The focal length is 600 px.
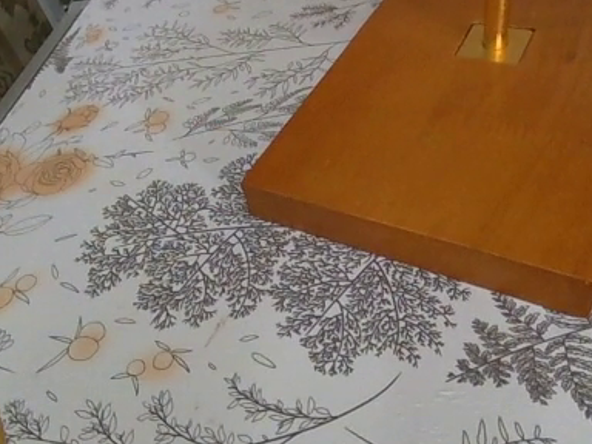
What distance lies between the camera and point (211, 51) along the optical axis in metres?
0.31

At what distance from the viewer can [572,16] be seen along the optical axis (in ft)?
0.81

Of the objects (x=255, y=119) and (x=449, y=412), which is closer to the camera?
(x=449, y=412)

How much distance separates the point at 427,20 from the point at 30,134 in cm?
19.9

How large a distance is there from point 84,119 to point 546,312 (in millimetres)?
228

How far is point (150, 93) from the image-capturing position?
0.30 meters

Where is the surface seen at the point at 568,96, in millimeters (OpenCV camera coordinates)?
(99, -46, 217)

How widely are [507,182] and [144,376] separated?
0.435 ft

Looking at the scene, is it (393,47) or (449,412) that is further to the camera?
(393,47)

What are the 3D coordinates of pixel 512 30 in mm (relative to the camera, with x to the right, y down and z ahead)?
(91, -81, 249)

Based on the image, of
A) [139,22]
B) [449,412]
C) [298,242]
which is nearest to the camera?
[449,412]

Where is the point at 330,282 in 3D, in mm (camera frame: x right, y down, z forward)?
(12, 20, 202)

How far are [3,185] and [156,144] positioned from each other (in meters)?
0.07

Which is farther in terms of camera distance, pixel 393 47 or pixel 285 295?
pixel 393 47

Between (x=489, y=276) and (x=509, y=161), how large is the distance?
0.04m

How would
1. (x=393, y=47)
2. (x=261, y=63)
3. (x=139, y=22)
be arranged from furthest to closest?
(x=139, y=22) > (x=261, y=63) > (x=393, y=47)

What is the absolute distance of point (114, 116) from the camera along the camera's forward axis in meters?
0.29

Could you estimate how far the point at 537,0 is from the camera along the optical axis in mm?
259

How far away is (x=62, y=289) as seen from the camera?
0.22 metres

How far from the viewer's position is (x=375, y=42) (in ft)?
0.85

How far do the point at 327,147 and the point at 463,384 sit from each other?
0.10 m

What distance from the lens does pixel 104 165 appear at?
0.27 meters

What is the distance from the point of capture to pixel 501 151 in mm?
205
